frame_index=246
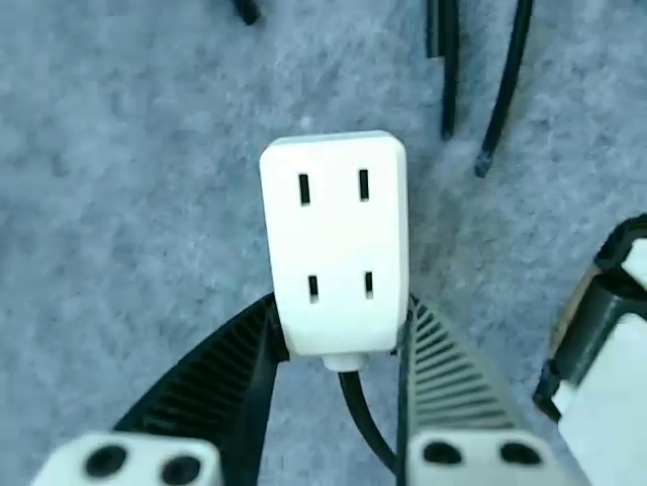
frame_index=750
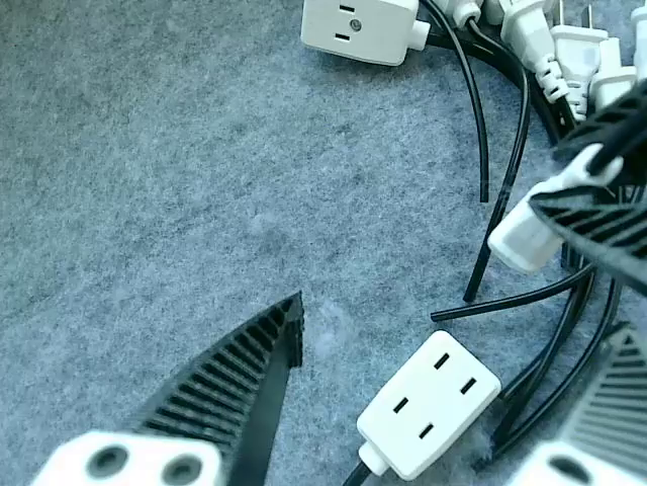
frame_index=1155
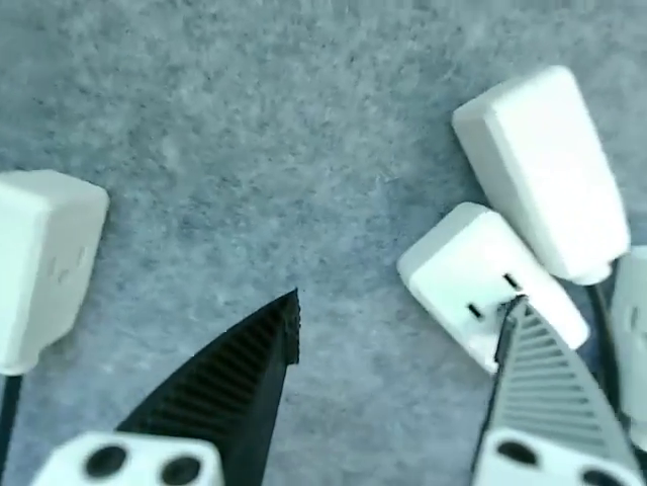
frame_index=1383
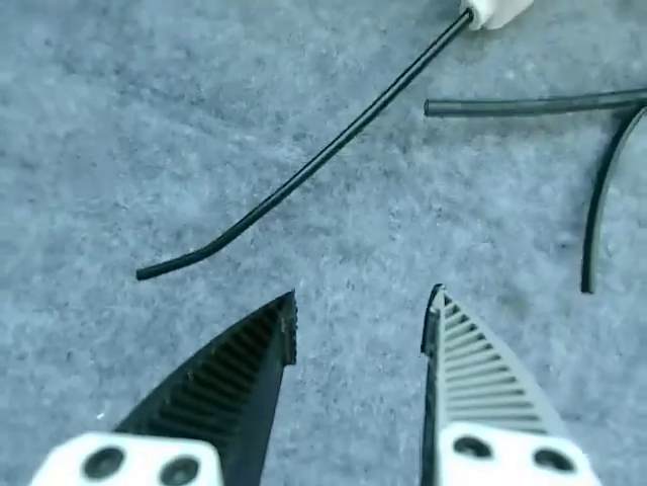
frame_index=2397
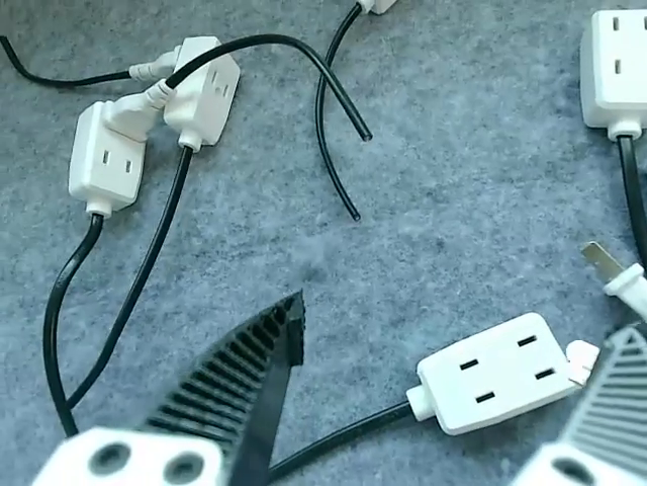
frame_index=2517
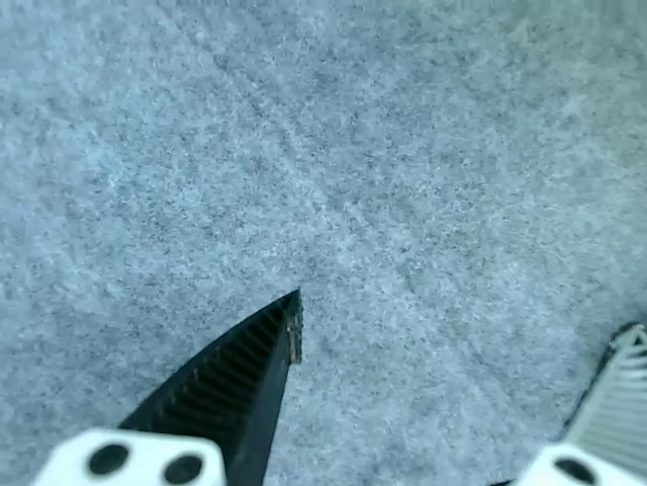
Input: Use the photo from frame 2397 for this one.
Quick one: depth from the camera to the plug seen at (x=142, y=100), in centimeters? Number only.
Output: 22.3
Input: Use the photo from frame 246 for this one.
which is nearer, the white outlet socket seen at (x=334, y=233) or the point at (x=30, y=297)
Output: white outlet socket seen at (x=334, y=233)
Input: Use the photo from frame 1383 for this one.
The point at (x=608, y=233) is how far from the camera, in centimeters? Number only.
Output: 15.4
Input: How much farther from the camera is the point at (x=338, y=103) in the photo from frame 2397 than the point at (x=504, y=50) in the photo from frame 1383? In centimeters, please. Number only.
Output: 6.3
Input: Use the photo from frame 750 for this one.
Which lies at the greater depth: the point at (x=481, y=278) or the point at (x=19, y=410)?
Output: point at (x=19, y=410)
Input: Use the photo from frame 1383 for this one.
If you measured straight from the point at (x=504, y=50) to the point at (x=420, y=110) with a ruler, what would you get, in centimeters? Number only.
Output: 3.6
